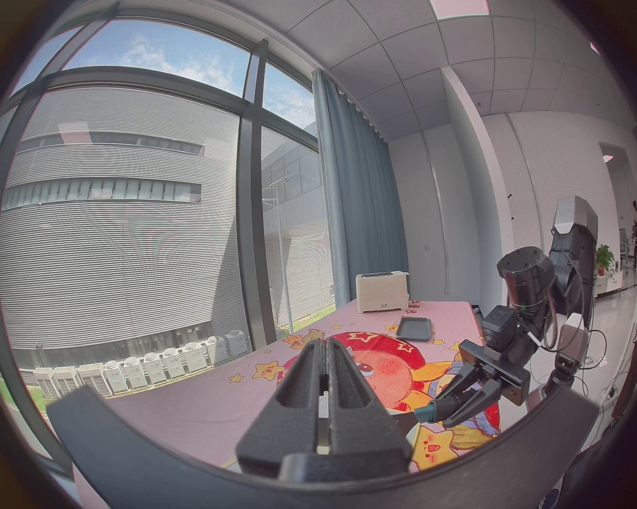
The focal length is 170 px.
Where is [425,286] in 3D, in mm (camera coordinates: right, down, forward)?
(1692, 515, 2466)

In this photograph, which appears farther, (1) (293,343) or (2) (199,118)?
(2) (199,118)

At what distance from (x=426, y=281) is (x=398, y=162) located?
1990mm

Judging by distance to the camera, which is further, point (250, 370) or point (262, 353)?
point (262, 353)

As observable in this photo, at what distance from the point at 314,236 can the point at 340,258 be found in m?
0.28

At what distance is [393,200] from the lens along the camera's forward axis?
2.34 m

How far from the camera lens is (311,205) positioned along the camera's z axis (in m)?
1.30

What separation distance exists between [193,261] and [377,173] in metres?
2.05

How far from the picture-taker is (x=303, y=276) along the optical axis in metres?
1.18

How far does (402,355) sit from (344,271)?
784 mm

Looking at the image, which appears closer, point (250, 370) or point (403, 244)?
point (250, 370)

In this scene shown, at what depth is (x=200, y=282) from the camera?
710mm

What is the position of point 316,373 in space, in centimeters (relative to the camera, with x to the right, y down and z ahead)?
(-0.1, 5.0, 6.3)

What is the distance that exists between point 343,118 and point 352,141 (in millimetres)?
232

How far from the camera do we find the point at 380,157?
215.8 cm

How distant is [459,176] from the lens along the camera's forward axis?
1985 mm

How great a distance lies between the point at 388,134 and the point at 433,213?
1475 millimetres

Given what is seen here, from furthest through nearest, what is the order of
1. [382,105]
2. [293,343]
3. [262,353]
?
1. [382,105]
2. [293,343]
3. [262,353]

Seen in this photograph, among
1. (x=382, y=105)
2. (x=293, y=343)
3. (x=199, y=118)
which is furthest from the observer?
(x=382, y=105)

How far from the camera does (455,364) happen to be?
0.934 feet

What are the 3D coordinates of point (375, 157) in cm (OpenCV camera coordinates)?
(72.4, -122.7, 197.2)

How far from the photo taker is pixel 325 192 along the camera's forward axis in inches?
47.26

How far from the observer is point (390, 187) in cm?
228.9
